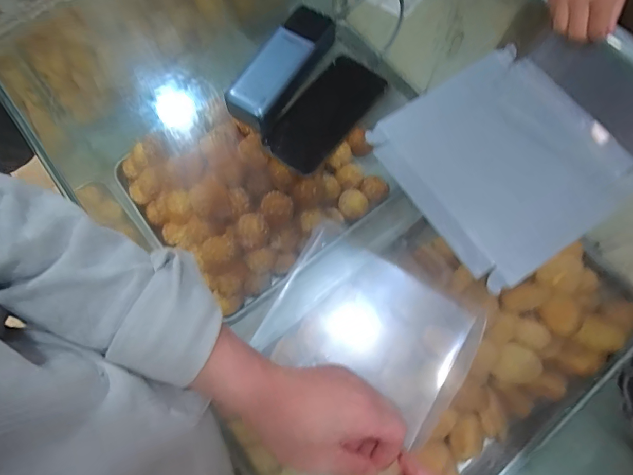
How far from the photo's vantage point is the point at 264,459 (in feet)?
2.103

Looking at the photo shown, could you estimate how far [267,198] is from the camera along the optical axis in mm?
668

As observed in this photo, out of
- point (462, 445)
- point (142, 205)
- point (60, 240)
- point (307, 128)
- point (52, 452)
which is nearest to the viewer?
point (52, 452)

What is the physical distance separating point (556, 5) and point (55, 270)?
57.4cm

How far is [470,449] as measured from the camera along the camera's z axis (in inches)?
25.19

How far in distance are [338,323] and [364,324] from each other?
0.045 m

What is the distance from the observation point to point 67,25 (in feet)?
2.500

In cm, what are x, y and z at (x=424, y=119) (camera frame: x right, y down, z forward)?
(12.3, -13.5, 47.1)

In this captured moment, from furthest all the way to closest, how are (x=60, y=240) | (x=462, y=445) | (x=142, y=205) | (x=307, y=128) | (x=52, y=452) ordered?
(x=142, y=205) > (x=462, y=445) > (x=307, y=128) > (x=60, y=240) > (x=52, y=452)

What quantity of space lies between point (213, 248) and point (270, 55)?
12.46 inches

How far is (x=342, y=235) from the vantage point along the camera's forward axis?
75.0 cm

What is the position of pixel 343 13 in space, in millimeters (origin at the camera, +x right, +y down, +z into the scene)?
(60, -504, 917)

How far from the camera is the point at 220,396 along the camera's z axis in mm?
308

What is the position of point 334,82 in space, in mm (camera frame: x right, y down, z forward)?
(21, -181, 476)

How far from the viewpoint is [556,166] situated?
0.510 m

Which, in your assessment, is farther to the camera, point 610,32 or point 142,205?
point 142,205

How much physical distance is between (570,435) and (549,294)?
20.7cm

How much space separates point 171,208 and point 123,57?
16.46 inches

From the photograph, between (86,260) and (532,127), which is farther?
(532,127)

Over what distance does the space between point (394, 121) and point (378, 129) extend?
20mm

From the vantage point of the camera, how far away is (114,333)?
0.932 feet

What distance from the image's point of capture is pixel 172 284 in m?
0.302
